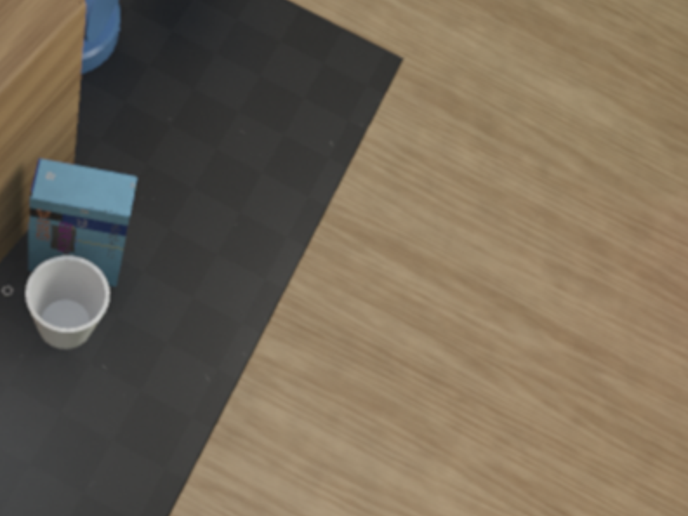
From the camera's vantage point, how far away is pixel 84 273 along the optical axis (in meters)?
1.02

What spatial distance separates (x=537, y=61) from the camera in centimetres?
236.4

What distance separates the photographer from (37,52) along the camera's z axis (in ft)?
2.75

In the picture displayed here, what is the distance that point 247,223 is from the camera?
116.2cm

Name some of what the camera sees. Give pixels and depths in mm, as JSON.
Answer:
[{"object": "cup", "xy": [66, 299], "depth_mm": 1067}, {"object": "box", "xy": [79, 216], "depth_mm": 958}]
